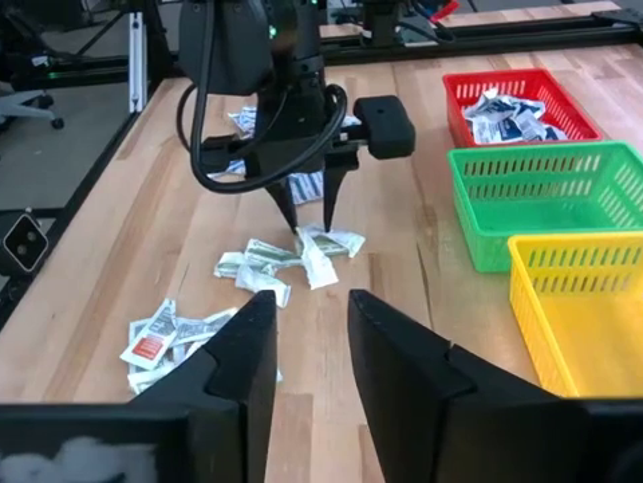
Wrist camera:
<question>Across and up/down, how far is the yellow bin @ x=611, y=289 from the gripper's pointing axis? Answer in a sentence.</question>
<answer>Go 237 mm right and 93 mm down.</answer>
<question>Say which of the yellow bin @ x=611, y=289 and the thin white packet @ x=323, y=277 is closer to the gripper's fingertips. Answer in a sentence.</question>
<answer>It's the thin white packet that's closer.</answer>
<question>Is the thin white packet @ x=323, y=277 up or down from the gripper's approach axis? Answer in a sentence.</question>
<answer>It's down.</answer>
